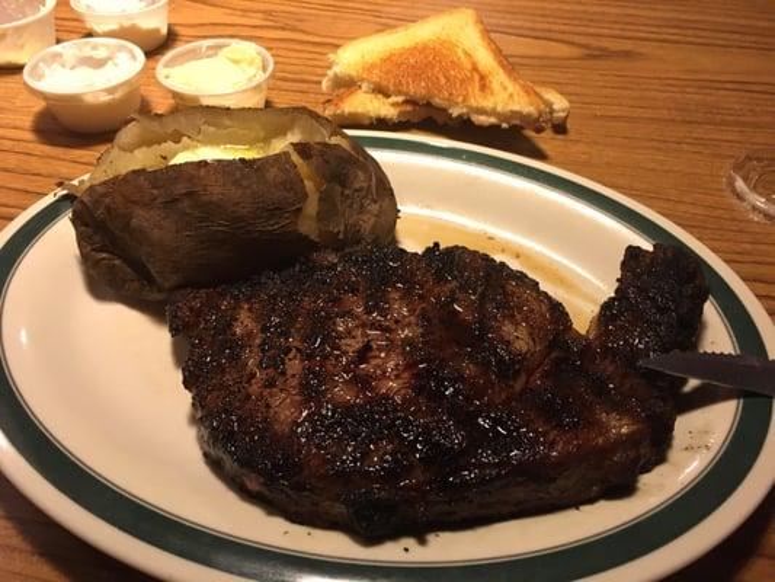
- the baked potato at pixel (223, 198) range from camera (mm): 534
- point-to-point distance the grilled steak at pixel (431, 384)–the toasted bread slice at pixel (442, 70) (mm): 275
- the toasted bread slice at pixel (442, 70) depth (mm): 709
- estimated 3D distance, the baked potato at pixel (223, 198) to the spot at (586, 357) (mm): 166
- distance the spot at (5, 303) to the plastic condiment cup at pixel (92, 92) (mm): 179
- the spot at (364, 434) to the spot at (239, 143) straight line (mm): 167
